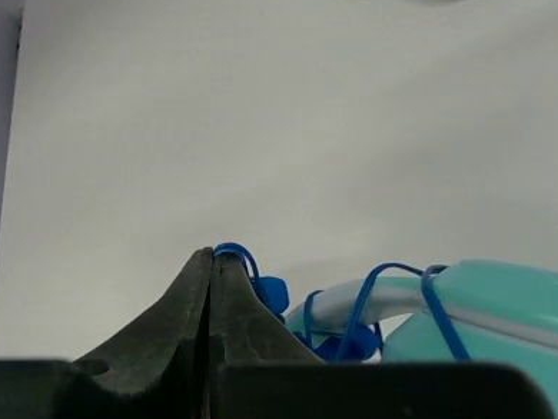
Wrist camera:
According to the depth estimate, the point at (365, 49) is 32 cm from the camera.
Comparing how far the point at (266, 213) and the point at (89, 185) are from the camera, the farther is the point at (89, 185).
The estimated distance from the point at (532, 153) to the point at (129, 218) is 30 cm.
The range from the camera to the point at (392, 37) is 31 cm.
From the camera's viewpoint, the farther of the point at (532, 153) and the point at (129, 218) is the point at (129, 218).
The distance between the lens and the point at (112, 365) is 8 cm.
